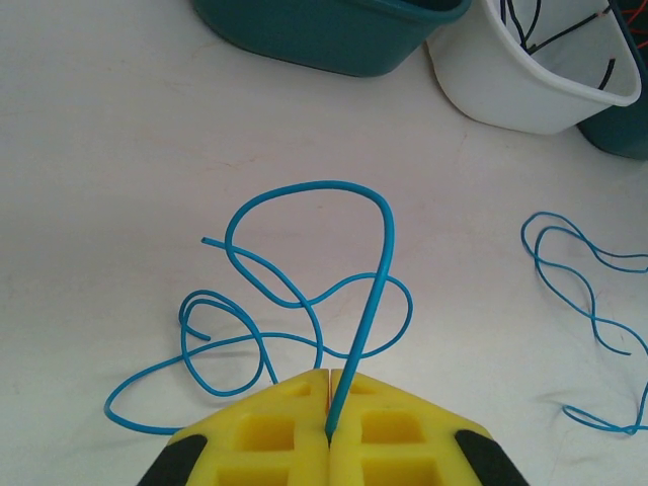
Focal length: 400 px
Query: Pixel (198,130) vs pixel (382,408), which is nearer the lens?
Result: pixel (382,408)
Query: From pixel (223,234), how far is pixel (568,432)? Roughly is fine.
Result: 229 millimeters
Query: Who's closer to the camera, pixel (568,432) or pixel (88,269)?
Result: pixel (88,269)
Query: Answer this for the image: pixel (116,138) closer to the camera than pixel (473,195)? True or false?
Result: true
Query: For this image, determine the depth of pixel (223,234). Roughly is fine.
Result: 182 millimeters
